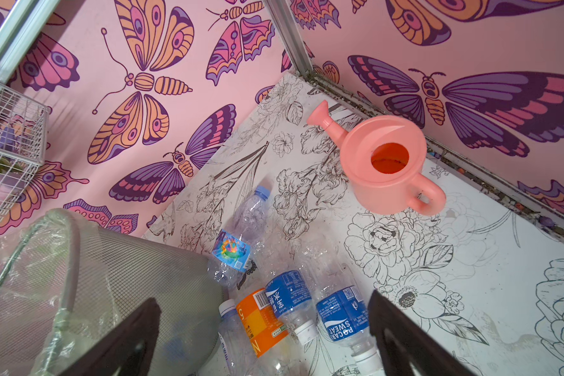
[request] What's the image-vertical offset of the pink watering can from the gripper's line in the wrist camera? Measure in cm.
[reply] up: 0.8
[request] Could you work out how far sideways the hand needs to shift to line up with the barcode label near (259, 296)? Measure in cm.
[reply] left: 0.9
[request] Measured only along the gripper's pointing direction, how far away from the fingertips is the barcode label near (259, 296)? Measure in cm.
[reply] 18.3
